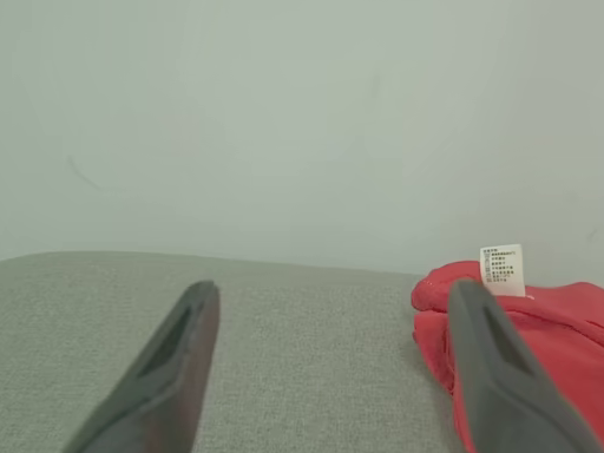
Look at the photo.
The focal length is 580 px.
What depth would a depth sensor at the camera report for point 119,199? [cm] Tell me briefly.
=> It's about 66.4 cm away.
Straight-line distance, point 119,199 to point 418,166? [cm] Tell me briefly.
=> About 33.7 cm.
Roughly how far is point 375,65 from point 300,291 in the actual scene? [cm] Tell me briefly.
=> The distance is about 28.4 cm.
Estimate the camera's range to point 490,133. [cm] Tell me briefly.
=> 61.4 cm.
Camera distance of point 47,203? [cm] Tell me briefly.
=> Around 67.2 cm.
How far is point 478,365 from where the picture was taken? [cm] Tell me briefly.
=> The camera is 8.8 cm from point 478,365.
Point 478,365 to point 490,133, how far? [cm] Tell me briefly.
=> Approximately 56.8 cm.
